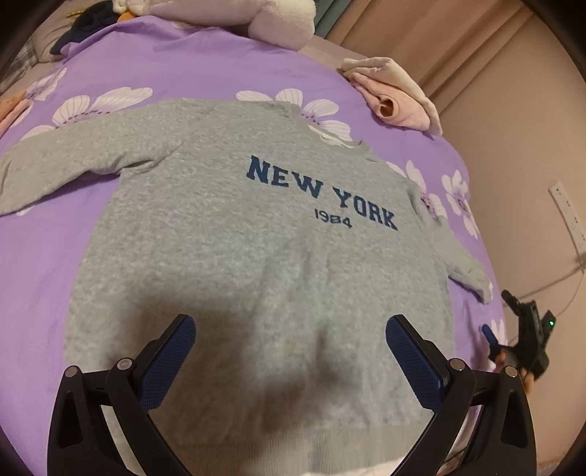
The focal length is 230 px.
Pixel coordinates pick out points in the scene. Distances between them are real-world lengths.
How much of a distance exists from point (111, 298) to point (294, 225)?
0.568 ft

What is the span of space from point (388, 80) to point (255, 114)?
0.36m

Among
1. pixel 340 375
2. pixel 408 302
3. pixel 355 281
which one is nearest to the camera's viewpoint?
pixel 340 375

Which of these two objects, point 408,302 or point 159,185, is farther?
point 408,302

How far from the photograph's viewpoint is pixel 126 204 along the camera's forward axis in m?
0.15

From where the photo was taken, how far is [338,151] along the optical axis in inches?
13.29

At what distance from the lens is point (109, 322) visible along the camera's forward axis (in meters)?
0.11

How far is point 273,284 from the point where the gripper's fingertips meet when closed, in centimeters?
4.8

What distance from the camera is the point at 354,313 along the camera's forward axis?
19.3 cm

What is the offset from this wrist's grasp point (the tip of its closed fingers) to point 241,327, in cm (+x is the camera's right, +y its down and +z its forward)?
(-3.5, 1.9, 1.9)

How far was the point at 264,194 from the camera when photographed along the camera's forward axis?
0.23 meters

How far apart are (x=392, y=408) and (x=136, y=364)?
0.21m

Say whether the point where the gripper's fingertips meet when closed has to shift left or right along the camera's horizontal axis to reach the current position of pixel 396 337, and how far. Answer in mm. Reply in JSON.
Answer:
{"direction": "right", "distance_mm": 50}

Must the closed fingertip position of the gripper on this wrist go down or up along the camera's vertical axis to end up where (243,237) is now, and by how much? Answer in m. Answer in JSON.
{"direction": "up", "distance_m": 0.046}

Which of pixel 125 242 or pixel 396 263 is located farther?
pixel 396 263

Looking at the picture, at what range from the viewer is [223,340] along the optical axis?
139mm

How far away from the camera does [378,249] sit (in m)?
0.26

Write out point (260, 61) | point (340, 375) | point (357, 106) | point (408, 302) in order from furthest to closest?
point (357, 106) → point (260, 61) → point (408, 302) → point (340, 375)

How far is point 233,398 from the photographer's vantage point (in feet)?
0.39

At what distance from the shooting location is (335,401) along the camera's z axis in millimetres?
144

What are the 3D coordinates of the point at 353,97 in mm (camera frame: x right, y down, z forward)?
(138, -347, 413)

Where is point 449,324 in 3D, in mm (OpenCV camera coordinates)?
(225, 106, 255)

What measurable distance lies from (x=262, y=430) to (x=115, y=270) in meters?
0.15

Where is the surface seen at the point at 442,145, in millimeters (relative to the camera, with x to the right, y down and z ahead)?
(491, -344, 559)

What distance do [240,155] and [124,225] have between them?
0.15m

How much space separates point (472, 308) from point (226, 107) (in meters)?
0.56
